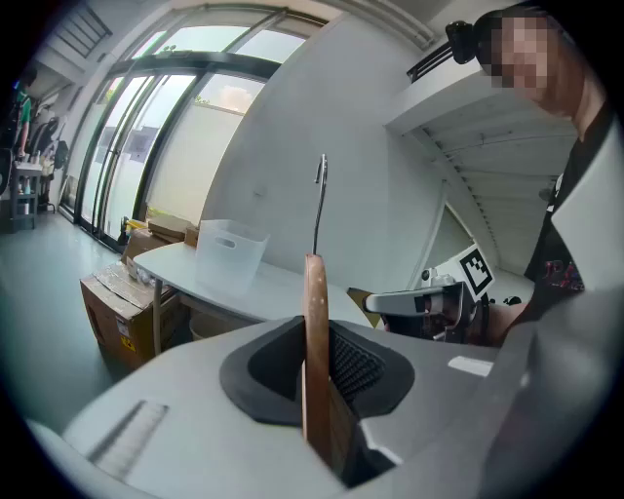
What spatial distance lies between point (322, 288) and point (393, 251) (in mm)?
1642

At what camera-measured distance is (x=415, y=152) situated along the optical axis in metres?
1.33

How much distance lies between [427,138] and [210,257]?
2.28 meters

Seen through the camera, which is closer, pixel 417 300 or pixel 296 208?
pixel 417 300

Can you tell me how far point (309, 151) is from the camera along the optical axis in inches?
43.10

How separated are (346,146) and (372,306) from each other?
140.0 cm

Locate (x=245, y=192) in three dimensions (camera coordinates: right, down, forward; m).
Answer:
(-0.527, -0.436, 1.050)

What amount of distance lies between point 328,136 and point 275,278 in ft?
4.03

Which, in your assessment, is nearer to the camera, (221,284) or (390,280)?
(221,284)

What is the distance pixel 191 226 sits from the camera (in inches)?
31.62

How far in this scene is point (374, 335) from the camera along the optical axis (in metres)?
0.07

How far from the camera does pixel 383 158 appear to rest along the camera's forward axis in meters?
1.25

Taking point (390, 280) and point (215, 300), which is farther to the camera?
point (390, 280)

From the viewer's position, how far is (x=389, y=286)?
157.7 cm

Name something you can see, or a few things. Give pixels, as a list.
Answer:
- metal hook (319,200)
- hanger (316,342)

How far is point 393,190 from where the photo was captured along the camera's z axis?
134.5 cm

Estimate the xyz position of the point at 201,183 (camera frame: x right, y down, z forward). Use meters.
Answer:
(-1.127, -0.655, 1.212)

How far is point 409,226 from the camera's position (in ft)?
4.90
